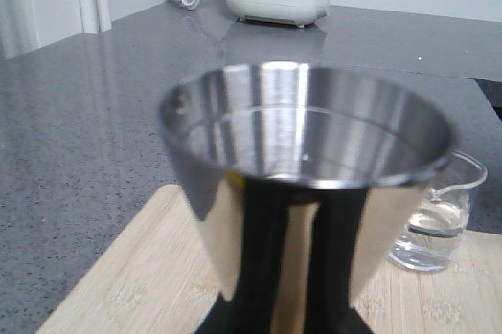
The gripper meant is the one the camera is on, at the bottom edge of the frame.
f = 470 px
Work out how far left or right the jigger is from the claw. (Unit: centimetres) Reply in plain English. Something like 0.5 cm to the right.
Tell me the up/down offset of the jigger relative to the end effector's line of sight in the wrist image. (Unit: centimetres) Reply in plain English. Moving 4.3 cm up aligns it.
